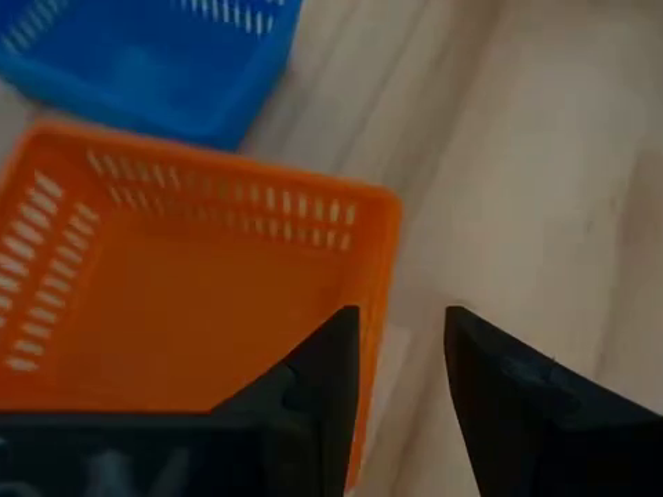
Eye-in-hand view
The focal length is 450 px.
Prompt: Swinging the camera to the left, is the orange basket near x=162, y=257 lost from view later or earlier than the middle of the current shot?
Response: later

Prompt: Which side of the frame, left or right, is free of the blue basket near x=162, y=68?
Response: right

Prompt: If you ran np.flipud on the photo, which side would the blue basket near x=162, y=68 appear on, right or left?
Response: left

